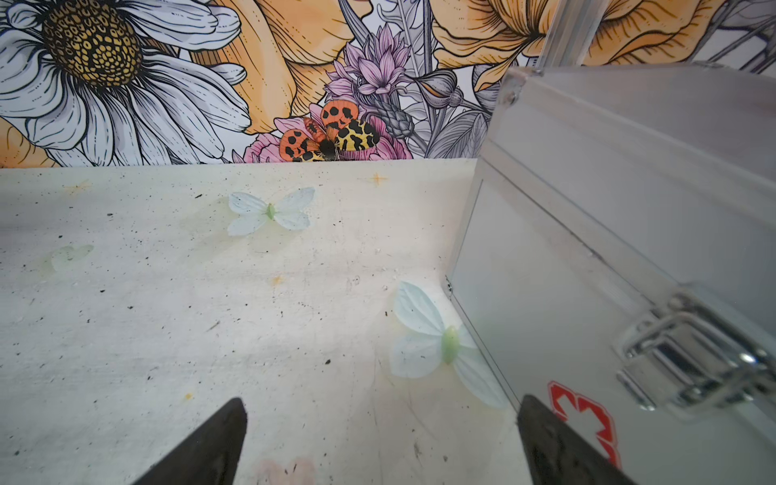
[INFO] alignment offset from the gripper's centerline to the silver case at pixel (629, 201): 8.7 cm right, then 6.0 cm up.
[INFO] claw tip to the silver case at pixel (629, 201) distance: 11.1 cm.
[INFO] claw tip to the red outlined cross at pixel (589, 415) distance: 10.5 cm.
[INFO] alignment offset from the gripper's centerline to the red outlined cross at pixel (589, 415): 9.7 cm right, then 3.3 cm down.
